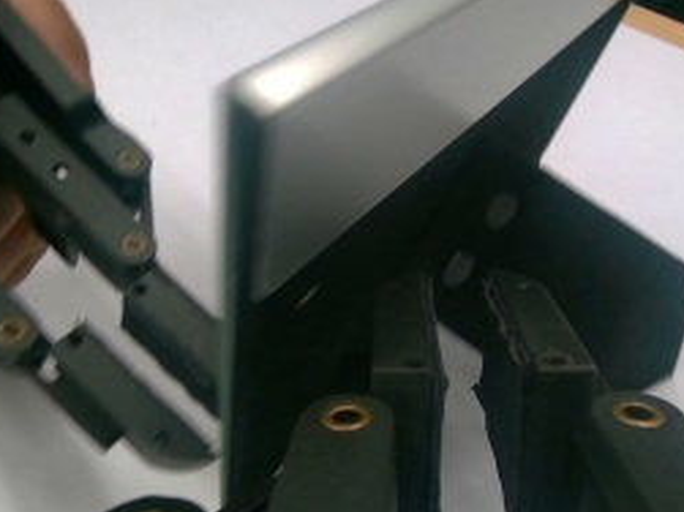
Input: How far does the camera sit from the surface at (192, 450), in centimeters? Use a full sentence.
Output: The surface at (192, 450) lies at roughly 13.1 cm from the camera.
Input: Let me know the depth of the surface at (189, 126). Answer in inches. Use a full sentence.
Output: The surface at (189, 126) sits 13.0 in from the camera.
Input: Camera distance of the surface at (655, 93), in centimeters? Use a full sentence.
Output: The surface at (655, 93) appears at a camera distance of 35.7 cm.
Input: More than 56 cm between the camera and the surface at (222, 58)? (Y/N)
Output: N
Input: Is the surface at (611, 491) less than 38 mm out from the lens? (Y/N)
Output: N
